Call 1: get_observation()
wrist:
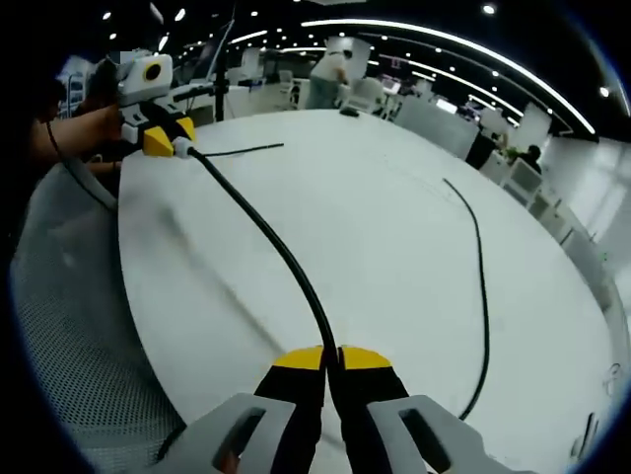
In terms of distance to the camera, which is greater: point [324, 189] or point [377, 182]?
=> Point [377, 182]
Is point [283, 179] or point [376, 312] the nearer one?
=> Point [376, 312]
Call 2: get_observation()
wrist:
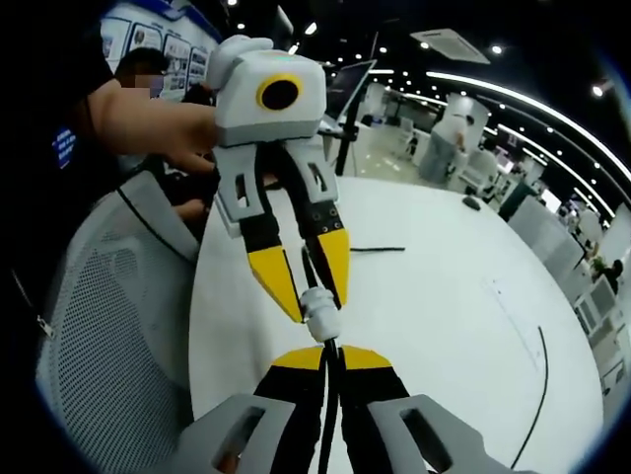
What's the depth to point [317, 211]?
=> 0.136 m
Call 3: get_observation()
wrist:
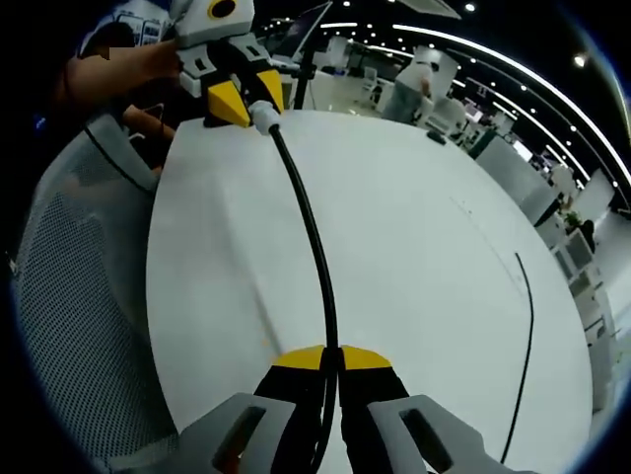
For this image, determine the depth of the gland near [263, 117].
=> 0.127 m
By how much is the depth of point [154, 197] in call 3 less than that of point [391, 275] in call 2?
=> 0.117 m
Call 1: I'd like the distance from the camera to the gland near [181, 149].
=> 0.155 m
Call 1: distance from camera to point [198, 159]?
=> 0.155 m
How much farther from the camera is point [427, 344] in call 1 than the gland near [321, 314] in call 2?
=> 0.061 m
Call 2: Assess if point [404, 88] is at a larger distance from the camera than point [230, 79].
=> Yep
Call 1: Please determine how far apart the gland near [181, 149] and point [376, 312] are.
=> 0.254 m
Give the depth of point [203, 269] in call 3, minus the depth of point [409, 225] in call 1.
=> -0.118 m
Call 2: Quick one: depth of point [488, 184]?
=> 2.198 m
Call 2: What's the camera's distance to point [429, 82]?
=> 3.930 m
